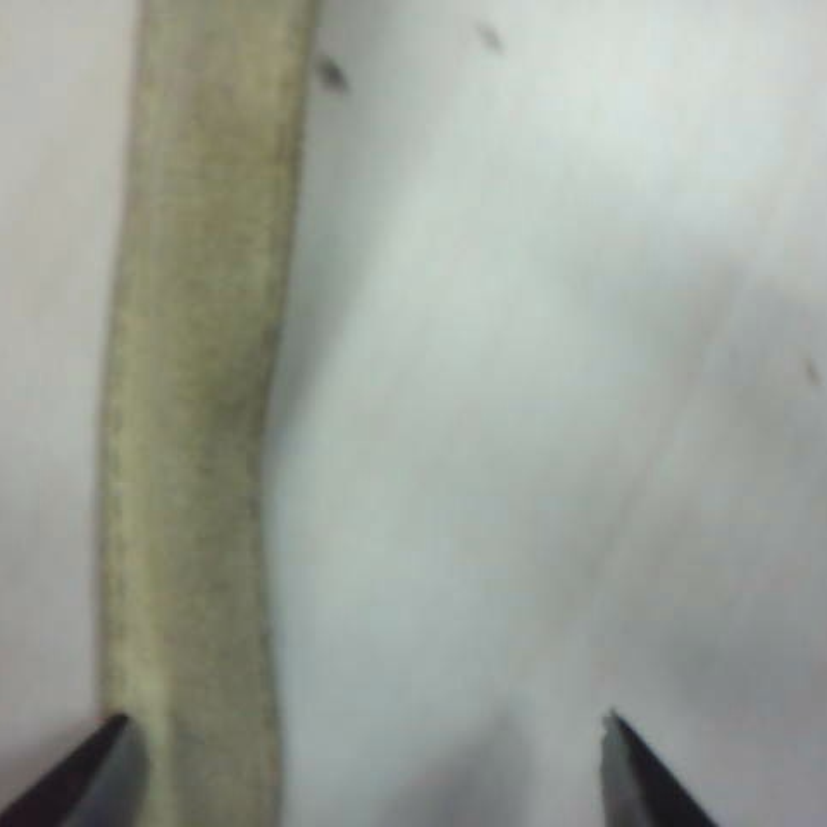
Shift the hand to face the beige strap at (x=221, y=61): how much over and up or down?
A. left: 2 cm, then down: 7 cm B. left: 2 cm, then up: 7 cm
B. left: 2 cm, then up: 7 cm
